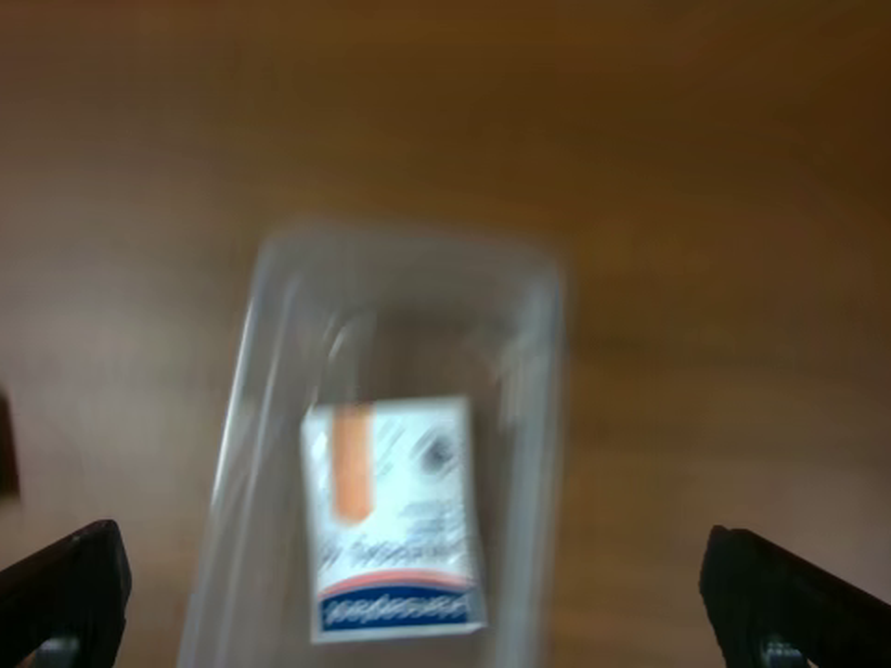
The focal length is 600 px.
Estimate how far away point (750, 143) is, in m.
0.34
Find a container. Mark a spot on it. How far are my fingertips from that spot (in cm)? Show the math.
Where the fingertips would meet: at (429, 553), depth ≈ 9.5 cm
Container: at (396, 316), depth ≈ 32.6 cm
Ahead = object depth - fingertip depth = 32.6 - 9.5 = 23.1 cm
Right of the fingertips ≈ -1.8 cm
Down from the fingertips ≈ -4.3 cm
Total distance = sqrt(ahead^2 + right^2 + down^2) = sqrt(23.1^2 + (-1.8)^2 + (-4.3)^2) = 23.6 cm
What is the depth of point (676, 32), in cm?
35.4
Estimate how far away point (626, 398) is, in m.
0.32
